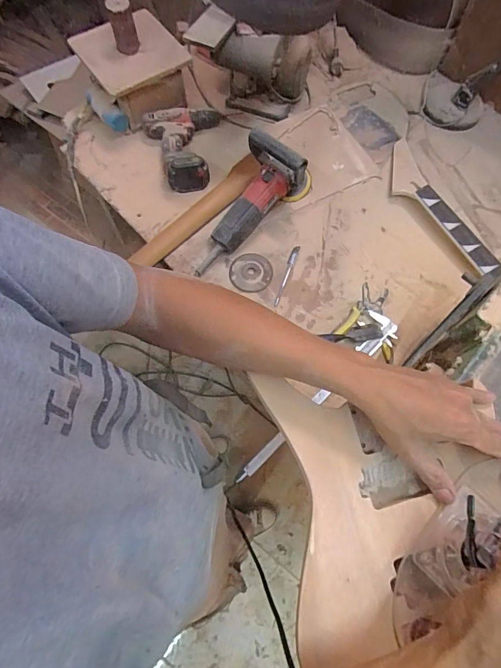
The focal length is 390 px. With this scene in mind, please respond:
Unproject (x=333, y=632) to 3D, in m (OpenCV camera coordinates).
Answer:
(0.072, 0.257, 0.343)

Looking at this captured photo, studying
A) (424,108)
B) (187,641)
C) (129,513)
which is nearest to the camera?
(129,513)

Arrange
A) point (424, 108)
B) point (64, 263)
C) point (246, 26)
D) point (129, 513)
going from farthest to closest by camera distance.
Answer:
point (424, 108) > point (246, 26) > point (129, 513) > point (64, 263)

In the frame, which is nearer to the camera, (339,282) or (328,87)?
(339,282)

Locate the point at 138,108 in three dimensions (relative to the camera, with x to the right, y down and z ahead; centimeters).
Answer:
(-25.2, -51.1, 86.8)

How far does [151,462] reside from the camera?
37.9cm

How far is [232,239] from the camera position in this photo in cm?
77.9

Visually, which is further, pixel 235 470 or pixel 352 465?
pixel 235 470

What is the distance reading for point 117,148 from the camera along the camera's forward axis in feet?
2.962

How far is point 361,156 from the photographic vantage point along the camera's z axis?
0.896 m

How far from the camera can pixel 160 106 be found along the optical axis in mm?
891

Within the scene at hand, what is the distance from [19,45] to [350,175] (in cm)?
150.7

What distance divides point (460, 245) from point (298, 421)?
0.601 m

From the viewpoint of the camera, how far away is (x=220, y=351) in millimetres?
377

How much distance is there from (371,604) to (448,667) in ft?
0.324

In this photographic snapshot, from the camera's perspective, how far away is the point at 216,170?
0.896 meters

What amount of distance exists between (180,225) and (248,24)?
1.237 ft

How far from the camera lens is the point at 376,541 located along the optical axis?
36.7 cm

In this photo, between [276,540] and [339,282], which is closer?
[339,282]

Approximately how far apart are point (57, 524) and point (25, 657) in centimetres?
6.7

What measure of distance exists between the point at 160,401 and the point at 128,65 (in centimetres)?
77.9

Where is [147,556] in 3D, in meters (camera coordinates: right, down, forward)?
(-0.092, 0.198, 0.359)

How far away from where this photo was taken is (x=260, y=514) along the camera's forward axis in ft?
4.151
